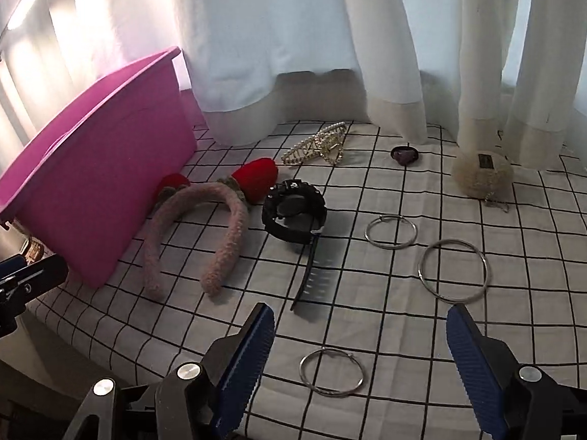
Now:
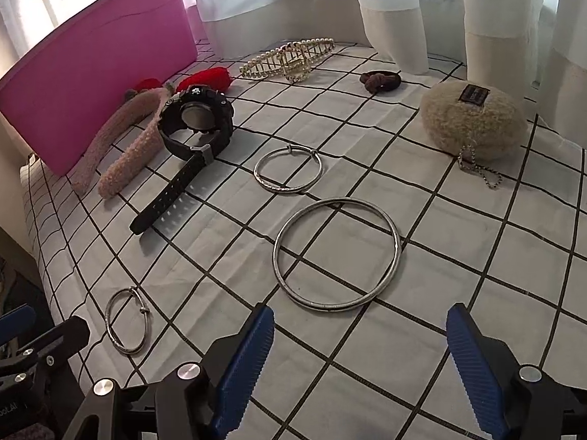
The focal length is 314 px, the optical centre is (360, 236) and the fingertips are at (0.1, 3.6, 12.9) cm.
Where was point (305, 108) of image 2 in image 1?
[365, 185]
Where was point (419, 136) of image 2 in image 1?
[454, 191]
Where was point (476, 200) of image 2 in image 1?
[503, 221]
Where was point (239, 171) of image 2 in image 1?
[353, 241]
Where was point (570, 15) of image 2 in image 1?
[527, 96]
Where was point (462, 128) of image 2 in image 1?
[487, 184]
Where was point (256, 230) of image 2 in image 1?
[400, 275]
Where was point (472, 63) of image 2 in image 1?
[466, 134]
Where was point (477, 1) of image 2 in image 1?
[474, 97]
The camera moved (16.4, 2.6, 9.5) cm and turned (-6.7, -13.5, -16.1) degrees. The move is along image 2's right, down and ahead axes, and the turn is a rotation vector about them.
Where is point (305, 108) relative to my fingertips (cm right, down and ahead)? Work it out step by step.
Same point in image 1: (365, 185)
Lens distortion: small
Corrected for the turn = (365, 185) rotated by (6.7, 13.5, 16.1) degrees = (461, 158)
Shift in x = 461 - 305 = 156 px
Pixels from centre = 461 - 360 = 101 px
Depth = (focal length * move right - pixels from centre * move ahead) / shift = (314 * 16.4 - 101 * 9.5) / 156 = (5149.6 - 959.5) / 156 = 4190.1 / 156 = 26.9 cm
Right of the camera ~ -5.0 cm
Down from the camera ~ -11.8 cm
Offset = (right, down, depth) - fingertips = (-5.0, -11.8, 26.9) - (0.1, 3.6, 12.9) = (-5.1, -15.4, 14.0) cm
Would the fingertips close on that exact spot? no
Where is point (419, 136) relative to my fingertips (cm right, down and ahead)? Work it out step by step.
Same point in image 1: (454, 191)
Lens distortion: small
Corrected for the turn = (454, 191) rotated by (6.7, 13.5, 16.1) degrees = (561, 189)
Shift in x = 561 - 419 = 142 px
Pixels from centre = 561 - 360 = 201 px
Depth = (focal length * move right - pixels from centre * move ahead) / shift = (314 * 16.4 - 201 * 9.5) / 142 = (5149.6 - 1909.5) / 142 = 3240.1 / 142 = 22.8 cm
Right of the camera ~ 4.5 cm
Down from the camera ~ -7.6 cm
Offset = (right, down, depth) - fingertips = (4.5, -7.6, 22.8) - (0.1, 3.6, 12.9) = (4.4, -11.2, 9.9) cm
Would the fingertips close on that exact spot? no
